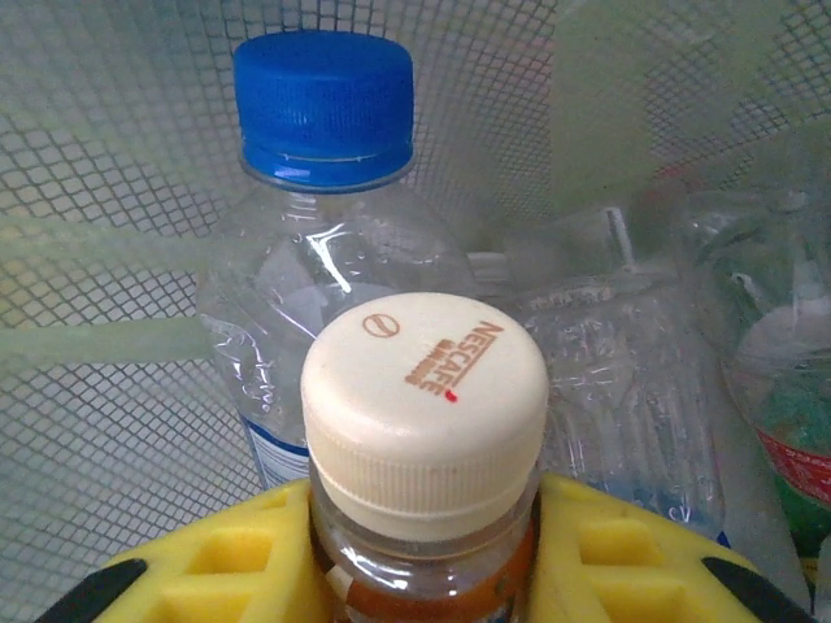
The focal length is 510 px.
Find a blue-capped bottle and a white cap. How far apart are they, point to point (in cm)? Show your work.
Blue-capped bottle: pixel (330, 236), depth ≈ 9.6 cm
White cap: pixel (425, 386), depth ≈ 6.6 cm
Difference across the image ≈ 3.0 cm
Depth difference = 9.6 - 6.6 = 3.0 cm
Straight-line distance = √(difference across the image² + depth difference²) = √(3.0² + 3.0²) = 4.2 cm
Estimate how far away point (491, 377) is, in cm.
6.8
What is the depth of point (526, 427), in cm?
6.5
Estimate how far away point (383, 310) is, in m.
0.078
